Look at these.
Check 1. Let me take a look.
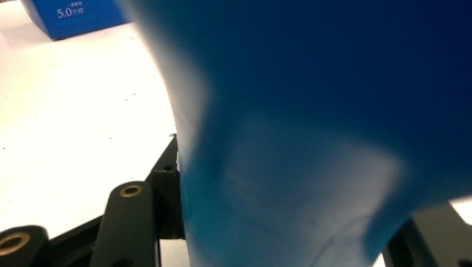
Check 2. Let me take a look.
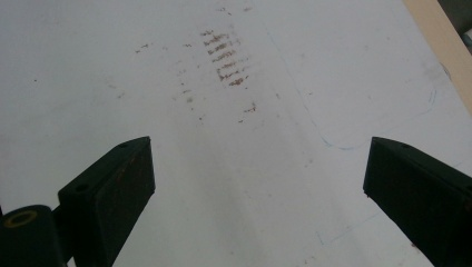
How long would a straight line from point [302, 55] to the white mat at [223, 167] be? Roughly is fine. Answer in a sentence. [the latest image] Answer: A straight line from point [302, 55] to the white mat at [223, 167] would be 160mm long.
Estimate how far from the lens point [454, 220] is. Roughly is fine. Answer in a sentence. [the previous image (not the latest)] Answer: Measured from the camera, point [454, 220] is 61mm away.
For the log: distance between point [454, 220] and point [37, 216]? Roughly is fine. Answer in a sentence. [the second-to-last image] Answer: A string stretched from point [454, 220] to point [37, 216] would measure 202mm.
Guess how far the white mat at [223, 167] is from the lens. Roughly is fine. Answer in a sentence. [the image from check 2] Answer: In camera coordinates, the white mat at [223, 167] has a depth of 243mm.
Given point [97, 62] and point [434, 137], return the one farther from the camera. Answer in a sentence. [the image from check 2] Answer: Given point [97, 62] and point [434, 137], the farther one from the lens is point [434, 137].
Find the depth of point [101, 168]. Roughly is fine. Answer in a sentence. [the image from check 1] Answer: Point [101, 168] lies at roughly 178mm from the camera.
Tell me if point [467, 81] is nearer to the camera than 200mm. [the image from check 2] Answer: No.
